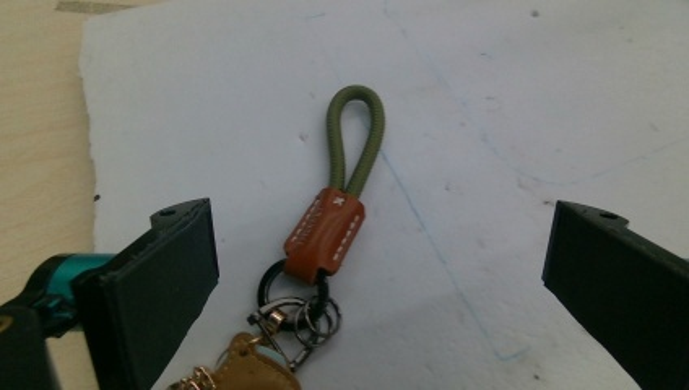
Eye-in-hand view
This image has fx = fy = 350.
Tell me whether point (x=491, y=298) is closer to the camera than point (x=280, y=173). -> yes
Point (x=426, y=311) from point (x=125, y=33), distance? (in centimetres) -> 22.9 centimetres
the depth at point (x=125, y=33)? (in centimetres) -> 21.1 centimetres
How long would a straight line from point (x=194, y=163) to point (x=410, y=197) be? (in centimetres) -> 10.4 centimetres
